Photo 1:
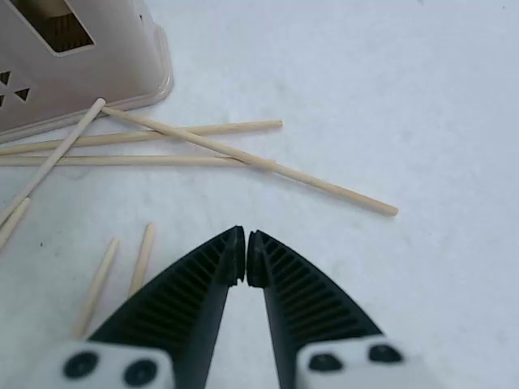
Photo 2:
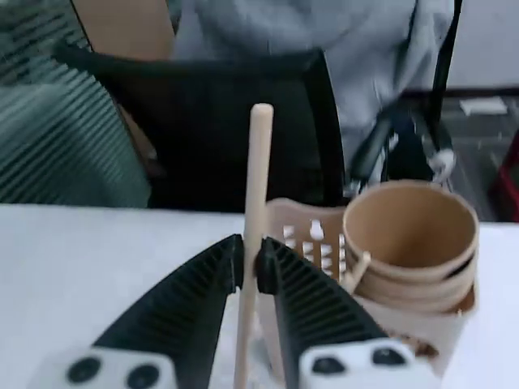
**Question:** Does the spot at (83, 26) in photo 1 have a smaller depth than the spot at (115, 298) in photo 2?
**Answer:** Yep.

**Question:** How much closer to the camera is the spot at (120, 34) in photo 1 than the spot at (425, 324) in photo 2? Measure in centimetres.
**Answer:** 3.3 cm.

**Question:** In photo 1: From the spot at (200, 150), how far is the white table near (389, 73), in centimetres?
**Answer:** 13.3 cm.

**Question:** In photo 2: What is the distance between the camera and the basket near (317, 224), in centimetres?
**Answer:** 30.3 cm.

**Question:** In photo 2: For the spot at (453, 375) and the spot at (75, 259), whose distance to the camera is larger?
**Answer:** The spot at (75, 259).

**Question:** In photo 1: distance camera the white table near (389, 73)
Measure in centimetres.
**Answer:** 24.0 cm.

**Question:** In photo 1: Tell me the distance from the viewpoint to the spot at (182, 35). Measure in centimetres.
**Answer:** 27.1 cm.

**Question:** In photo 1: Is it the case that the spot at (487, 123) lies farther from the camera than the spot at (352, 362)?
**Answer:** Yep.

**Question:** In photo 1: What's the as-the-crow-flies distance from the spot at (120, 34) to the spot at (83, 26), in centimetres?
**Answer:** 1.7 cm.

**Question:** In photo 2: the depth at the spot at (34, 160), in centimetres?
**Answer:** 89.6 cm.

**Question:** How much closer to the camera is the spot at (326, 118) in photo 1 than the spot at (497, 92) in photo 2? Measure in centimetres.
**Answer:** 184.1 cm.

